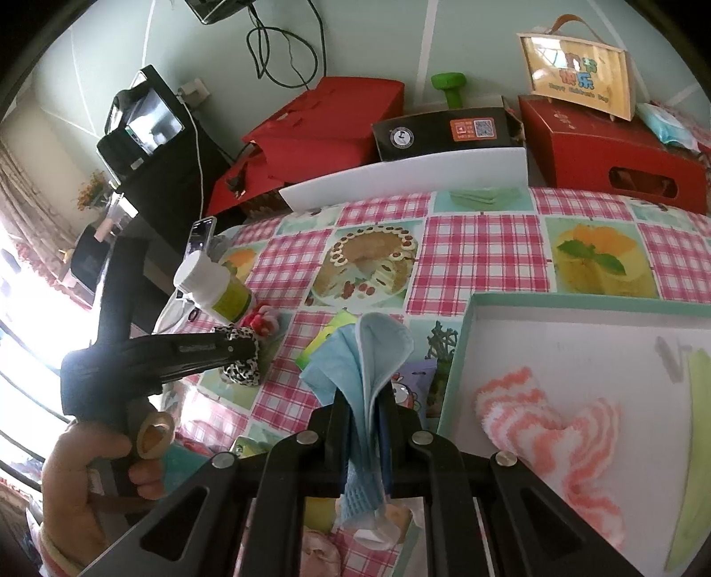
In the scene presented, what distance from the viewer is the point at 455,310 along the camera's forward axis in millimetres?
211

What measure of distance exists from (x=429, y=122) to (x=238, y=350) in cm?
34.2

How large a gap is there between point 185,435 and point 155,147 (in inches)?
37.64

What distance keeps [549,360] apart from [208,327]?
0.41m

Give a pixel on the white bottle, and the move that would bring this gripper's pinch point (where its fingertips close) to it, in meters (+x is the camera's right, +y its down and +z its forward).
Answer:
(209,284), offset (-0.166, -0.068, 0.137)

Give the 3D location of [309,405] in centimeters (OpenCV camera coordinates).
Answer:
(-4.3, 7.8, 21.8)

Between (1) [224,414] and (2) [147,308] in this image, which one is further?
(2) [147,308]

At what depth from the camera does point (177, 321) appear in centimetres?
41.3

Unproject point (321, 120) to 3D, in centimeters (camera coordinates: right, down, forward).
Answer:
(-6.4, -31.8, 36.5)

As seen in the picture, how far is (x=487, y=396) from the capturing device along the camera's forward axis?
14.5cm

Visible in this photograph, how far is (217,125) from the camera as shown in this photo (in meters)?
0.64

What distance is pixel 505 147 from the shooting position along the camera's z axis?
0.864ft

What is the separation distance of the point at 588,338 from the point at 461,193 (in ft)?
0.70

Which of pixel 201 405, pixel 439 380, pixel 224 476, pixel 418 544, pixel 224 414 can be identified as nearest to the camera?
pixel 224 476

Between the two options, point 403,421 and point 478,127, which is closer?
point 403,421

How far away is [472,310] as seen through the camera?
0.595 feet

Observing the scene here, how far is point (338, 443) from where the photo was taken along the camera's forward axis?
0.08 meters

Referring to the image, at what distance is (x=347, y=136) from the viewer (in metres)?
0.33
